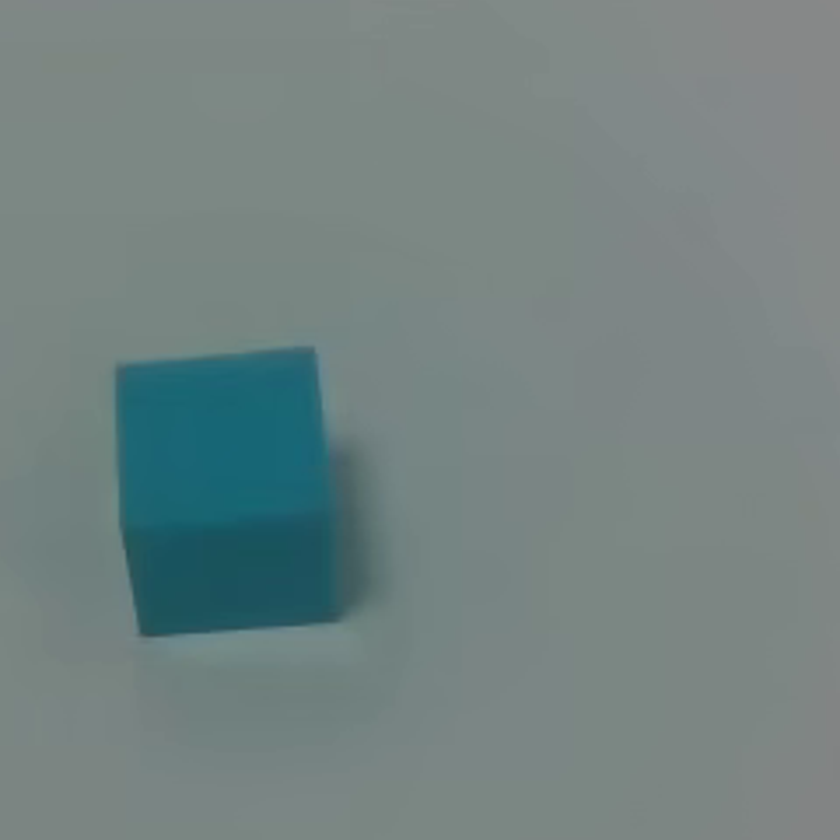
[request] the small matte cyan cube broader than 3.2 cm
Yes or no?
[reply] Yes.
